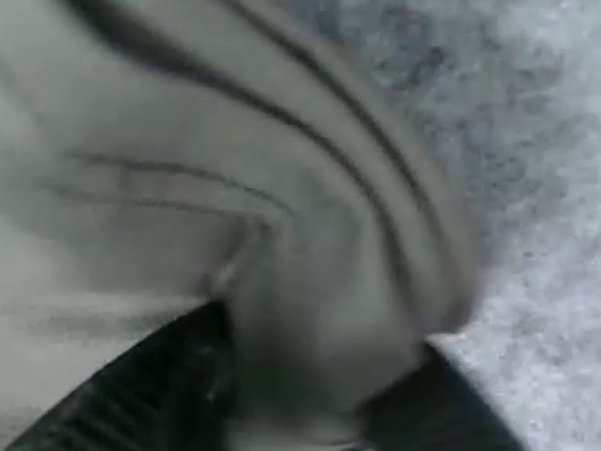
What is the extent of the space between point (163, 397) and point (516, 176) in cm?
6.1

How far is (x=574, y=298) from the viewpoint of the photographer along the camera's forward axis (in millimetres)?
113

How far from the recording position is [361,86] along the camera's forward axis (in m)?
0.104

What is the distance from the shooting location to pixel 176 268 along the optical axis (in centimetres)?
12.2

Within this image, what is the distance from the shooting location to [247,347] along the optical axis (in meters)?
0.120

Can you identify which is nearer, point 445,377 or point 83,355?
point 445,377

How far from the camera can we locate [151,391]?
0.349 ft

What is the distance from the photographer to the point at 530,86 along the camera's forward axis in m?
0.100

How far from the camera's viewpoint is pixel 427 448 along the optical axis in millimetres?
95

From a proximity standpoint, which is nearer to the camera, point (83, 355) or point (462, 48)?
point (462, 48)

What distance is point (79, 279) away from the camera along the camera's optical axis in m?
0.123

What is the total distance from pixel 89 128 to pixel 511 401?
0.083m

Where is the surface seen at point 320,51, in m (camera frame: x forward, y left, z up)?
(0.103, -0.003, 0.025)

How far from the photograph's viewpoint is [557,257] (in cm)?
11.0

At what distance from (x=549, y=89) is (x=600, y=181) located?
0.052 ft

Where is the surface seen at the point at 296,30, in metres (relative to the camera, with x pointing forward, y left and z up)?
(0.103, 0.001, 0.028)

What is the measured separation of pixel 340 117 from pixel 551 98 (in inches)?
1.15

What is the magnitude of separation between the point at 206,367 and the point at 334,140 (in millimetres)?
43

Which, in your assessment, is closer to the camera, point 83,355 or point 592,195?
point 592,195

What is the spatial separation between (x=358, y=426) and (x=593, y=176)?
50 millimetres

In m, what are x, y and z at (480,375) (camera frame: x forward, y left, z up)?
(0.121, -0.030, -0.025)
